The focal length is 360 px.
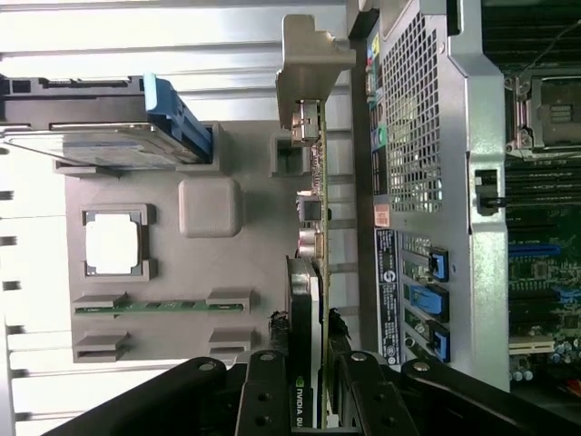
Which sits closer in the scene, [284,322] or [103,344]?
[284,322]

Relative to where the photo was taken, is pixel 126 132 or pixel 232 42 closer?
pixel 126 132

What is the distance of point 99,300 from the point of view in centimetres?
29.5

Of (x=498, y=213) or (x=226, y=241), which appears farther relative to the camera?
(x=226, y=241)

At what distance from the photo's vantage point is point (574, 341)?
1.025ft

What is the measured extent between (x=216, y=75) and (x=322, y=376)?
0.891 ft

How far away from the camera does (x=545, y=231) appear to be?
308mm

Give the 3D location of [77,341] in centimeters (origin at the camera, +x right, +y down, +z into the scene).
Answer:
(-18.9, 10.6, 31.6)

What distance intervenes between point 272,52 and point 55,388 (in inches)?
14.26

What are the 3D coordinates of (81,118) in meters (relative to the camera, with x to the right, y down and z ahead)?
(-0.095, -0.047, 0.162)

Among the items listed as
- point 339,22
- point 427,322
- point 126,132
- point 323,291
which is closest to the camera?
point 323,291

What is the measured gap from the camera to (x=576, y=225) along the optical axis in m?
0.309

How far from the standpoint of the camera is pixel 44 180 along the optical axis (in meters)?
0.316

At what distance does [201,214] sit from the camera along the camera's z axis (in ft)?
0.572

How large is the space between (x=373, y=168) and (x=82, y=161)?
22.5 centimetres

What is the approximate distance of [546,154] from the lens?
0.304 metres

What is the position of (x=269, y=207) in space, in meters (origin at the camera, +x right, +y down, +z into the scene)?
(-0.018, -0.013, 0.316)

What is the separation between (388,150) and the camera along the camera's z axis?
0.861 ft

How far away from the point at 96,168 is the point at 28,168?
0.094 meters

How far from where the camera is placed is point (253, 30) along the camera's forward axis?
1.028ft

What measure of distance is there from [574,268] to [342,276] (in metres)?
0.203

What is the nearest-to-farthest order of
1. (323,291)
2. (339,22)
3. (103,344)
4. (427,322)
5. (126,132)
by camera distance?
(323,291), (126,132), (427,322), (103,344), (339,22)

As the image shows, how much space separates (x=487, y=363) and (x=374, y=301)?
0.154 m
